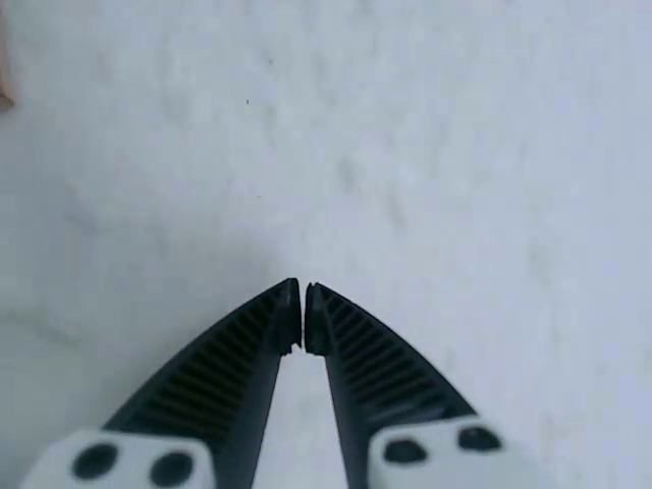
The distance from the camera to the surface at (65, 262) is 15.6 cm.
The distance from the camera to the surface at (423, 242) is 18.9 cm.
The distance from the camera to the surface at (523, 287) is 20.0 cm.
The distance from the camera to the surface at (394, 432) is 8.0 cm.
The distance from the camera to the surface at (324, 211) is 17.8 cm.
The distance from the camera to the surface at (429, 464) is 7.4 cm.
